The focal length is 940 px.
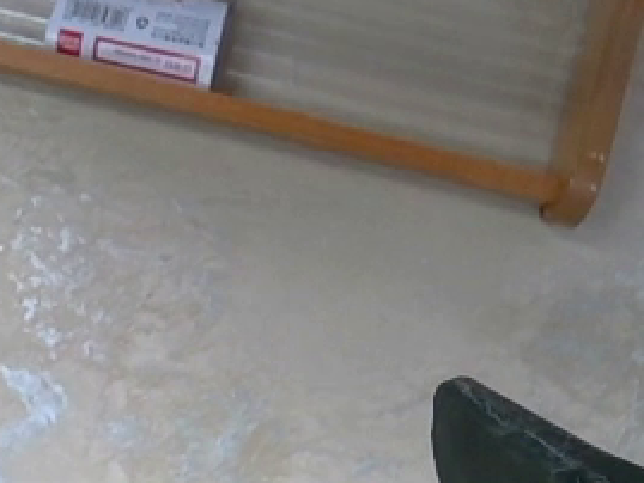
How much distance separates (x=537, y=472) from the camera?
111 millimetres

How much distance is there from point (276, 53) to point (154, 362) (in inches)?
5.31

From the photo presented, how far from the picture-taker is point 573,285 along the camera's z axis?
15.18 inches

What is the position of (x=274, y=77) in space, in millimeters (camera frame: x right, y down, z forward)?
(-20, -66, 389)

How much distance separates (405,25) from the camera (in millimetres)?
395

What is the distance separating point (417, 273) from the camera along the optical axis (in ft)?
1.255

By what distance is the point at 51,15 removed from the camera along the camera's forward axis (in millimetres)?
368

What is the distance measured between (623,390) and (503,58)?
0.139m

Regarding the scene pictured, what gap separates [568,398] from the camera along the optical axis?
379 mm

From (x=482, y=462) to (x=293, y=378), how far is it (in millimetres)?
248

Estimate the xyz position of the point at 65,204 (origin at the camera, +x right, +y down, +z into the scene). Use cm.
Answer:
(-10.5, -1.5, 37.8)

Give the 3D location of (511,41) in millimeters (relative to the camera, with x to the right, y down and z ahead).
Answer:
(74, -79, 397)

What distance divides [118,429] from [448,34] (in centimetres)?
20.7

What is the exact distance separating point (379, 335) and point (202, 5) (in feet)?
0.481

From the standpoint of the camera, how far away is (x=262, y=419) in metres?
0.370

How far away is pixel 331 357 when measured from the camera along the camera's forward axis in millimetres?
376

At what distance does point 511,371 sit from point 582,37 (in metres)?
0.137

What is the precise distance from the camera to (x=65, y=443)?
36.4 cm
